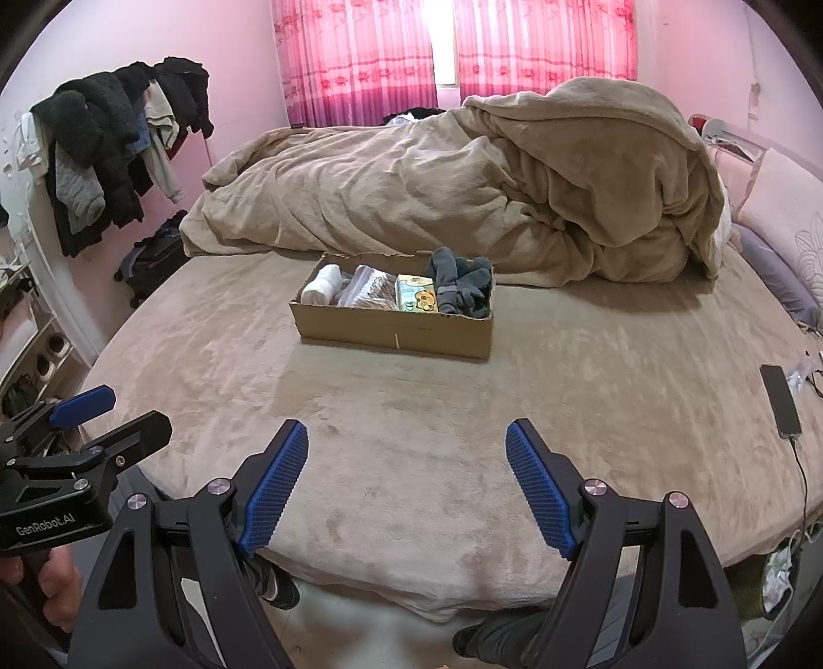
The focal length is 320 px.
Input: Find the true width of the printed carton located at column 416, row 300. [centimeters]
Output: 4.7 cm.
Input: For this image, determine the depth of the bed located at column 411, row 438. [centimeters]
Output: 31.5 cm.
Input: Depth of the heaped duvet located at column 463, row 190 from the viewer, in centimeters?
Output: 44.3 cm.
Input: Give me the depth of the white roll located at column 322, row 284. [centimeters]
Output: 39.7 cm.
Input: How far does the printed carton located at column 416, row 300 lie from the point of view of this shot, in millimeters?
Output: 375 mm.
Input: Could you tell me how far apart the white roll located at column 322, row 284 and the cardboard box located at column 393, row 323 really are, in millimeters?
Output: 110 mm.
